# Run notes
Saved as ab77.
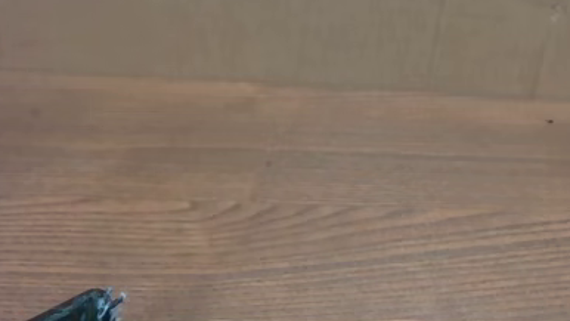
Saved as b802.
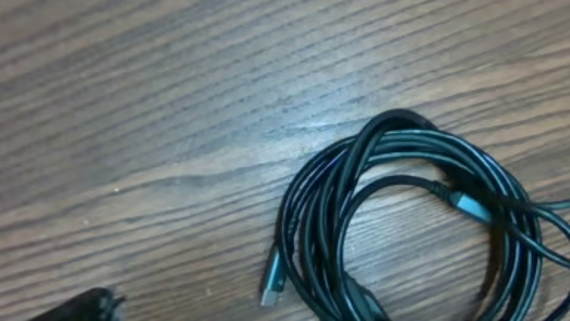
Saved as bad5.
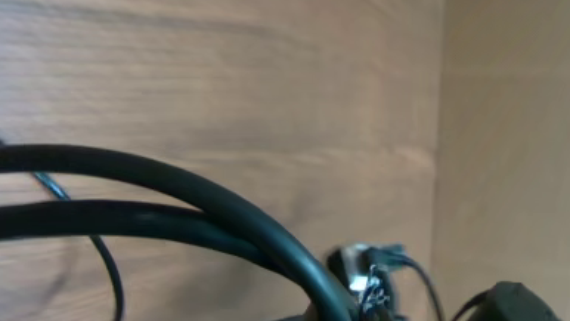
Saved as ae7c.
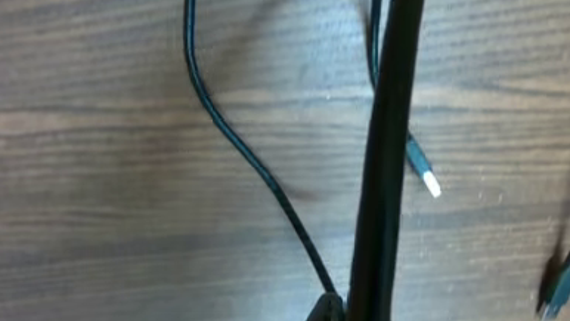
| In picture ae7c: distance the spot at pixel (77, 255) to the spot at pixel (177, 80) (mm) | 105 |
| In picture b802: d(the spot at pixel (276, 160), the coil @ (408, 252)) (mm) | 82 |
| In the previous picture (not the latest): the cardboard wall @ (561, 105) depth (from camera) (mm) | 818 |
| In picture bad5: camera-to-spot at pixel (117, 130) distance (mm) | 337 |
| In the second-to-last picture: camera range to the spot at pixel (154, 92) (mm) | 359 |
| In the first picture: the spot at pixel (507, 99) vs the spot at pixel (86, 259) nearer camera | spot at pixel (86, 259) |
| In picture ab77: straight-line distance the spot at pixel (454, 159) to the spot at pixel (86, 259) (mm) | 337 |
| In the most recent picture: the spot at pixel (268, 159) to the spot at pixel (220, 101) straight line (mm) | 38 |
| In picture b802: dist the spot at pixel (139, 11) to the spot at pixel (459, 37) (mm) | 172 |
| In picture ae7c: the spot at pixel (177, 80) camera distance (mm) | 249 |
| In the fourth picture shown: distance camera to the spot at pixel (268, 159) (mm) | 257 |
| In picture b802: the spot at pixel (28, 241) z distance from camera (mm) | 238 |
